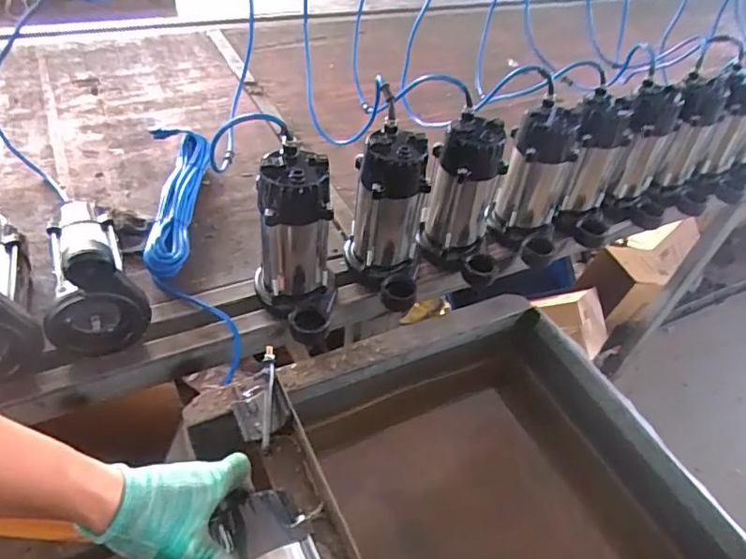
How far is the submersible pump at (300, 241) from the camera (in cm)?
73.4
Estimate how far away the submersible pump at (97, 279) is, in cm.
74.6
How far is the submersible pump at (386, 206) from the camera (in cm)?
80.5
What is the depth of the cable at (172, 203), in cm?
95.0
